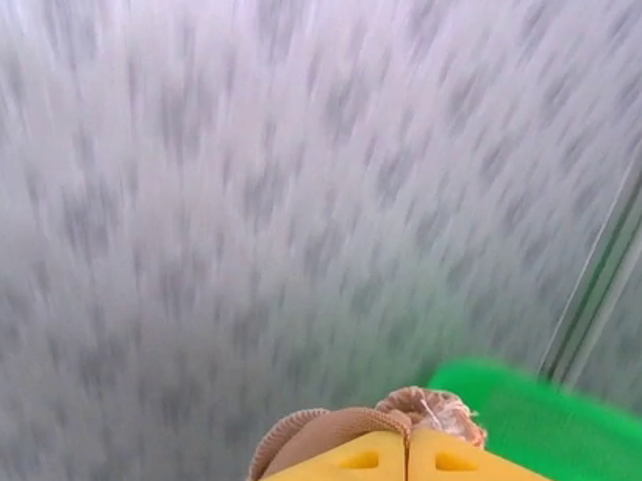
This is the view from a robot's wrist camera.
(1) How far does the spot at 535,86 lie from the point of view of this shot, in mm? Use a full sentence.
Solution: The camera is separated from the spot at 535,86 by 528 millimeters.
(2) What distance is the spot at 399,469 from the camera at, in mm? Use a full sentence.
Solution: The distance between the lens and the spot at 399,469 is 76 millimeters.
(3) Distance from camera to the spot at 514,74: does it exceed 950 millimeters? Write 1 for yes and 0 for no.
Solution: 0
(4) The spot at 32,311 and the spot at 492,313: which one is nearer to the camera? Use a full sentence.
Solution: In this photo, of the spot at 32,311 and the spot at 492,313, the one closer to the camera is the spot at 32,311.
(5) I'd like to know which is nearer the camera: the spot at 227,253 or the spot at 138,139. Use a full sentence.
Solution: The nearer to the camera, of the spot at 227,253 and the spot at 138,139, is the spot at 138,139.
